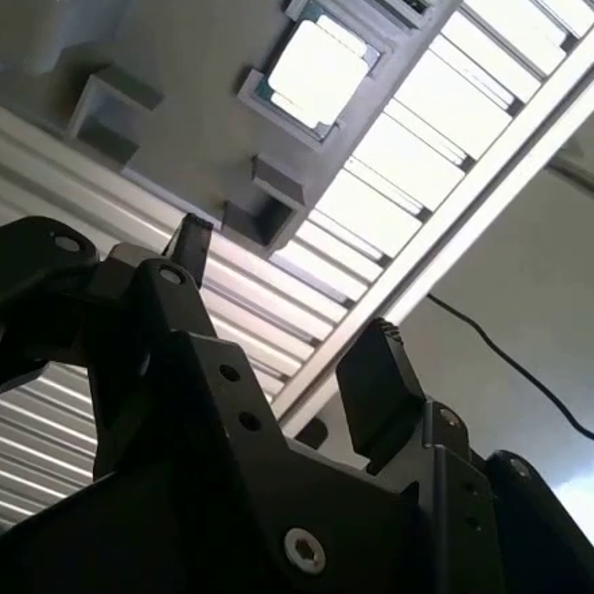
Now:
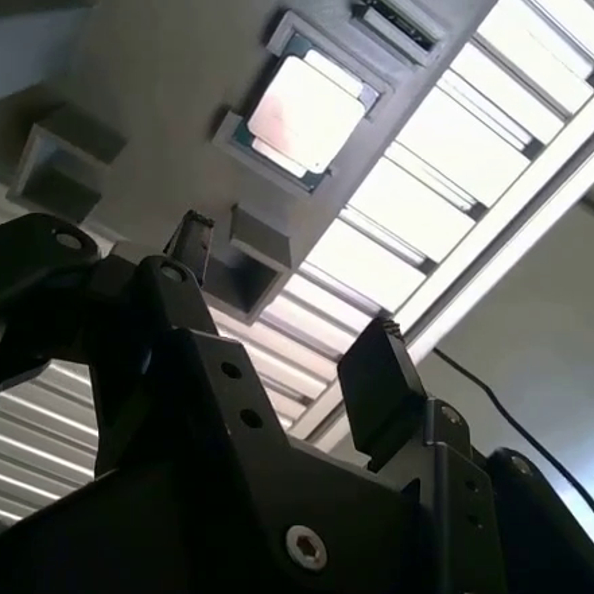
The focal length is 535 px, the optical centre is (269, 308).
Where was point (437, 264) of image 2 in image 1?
[431, 212]
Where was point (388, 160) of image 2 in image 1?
[387, 116]
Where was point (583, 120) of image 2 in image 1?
[558, 81]
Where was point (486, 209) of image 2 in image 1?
[475, 162]
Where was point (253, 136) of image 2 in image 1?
[273, 91]
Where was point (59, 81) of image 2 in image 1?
[107, 43]
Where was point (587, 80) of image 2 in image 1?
[561, 45]
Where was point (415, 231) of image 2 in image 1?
[412, 181]
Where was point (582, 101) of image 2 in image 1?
[556, 64]
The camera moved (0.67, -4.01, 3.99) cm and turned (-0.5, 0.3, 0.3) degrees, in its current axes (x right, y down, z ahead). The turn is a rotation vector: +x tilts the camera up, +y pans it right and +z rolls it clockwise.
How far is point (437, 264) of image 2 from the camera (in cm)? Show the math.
Same point in image 1: (431, 212)
Lens distortion: small
With the camera's turn undone = (431, 212) rotated by (0.5, -0.3, -0.3) degrees = (428, 206)
Shift in y = 206 - 264 = -58 px
Pixels from centre = 206 - 308 = -102 px
Depth = (focal length * move down - pixels from centre * move ahead) / shift = (535 * (-4.01) - (-102) * 3.99) / (-58) = (-2145.35 - (-406.98)) / (-58) = -1738.37 / (-58) = 30.0 cm
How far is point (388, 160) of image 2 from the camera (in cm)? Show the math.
Same point in image 1: (387, 116)
Lens distortion: small
With the camera's turn undone = (387, 116) rotated by (0.5, -0.3, -0.3) degrees = (383, 110)
Shift in y = 110 - 160 = -50 px
Pixels from centre = 110 - 308 = -198 px
Depth = (focal length * move down - pixels from centre * move ahead) / shift = (535 * (-4.01) - (-198) * 3.99) / (-50) = (-2145.35 - (-790.02)) / (-50) = -1355.33 / (-50) = 27.1 cm
